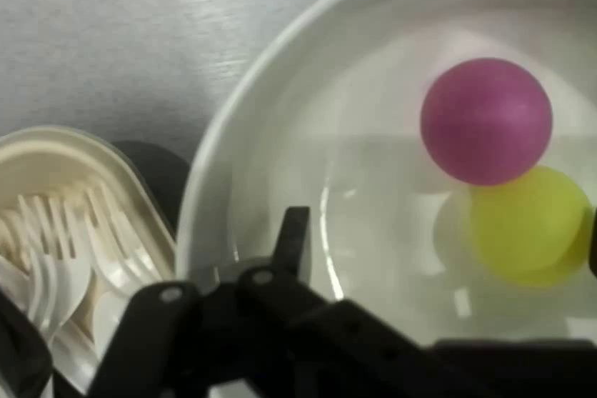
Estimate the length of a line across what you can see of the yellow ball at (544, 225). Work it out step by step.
Physical span ≈ 3.7 cm
Edges: (476, 248), (592, 209)
Span in pixels = √((592 - 476)² + (248 - 209)²) = 122 px
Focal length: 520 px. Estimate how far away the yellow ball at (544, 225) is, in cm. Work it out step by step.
Distance from the camera = focal length · physical span / span in pixels = 520 · 3.7 / 122 = 15.8 cm
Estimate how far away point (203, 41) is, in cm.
18.8
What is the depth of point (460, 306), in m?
0.200
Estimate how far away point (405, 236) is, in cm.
19.4
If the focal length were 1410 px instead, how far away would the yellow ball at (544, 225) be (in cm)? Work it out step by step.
Distance from the camera = focal length · physical span / span in pixels = 1410 · 3.7 / 122 = 42.8 cm
